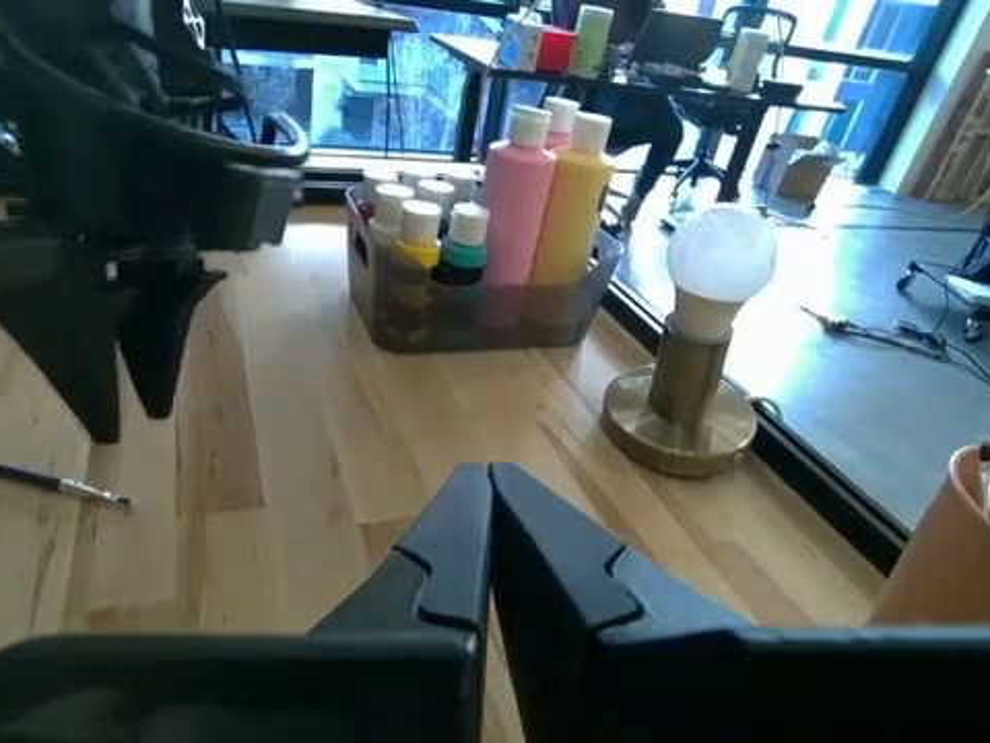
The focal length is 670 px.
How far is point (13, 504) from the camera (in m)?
0.32
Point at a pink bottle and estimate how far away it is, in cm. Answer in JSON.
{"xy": [518, 164], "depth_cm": 46.5}
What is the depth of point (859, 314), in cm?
286.2
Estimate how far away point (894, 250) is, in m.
3.67
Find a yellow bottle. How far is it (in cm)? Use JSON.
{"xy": [582, 172], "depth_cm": 47.7}
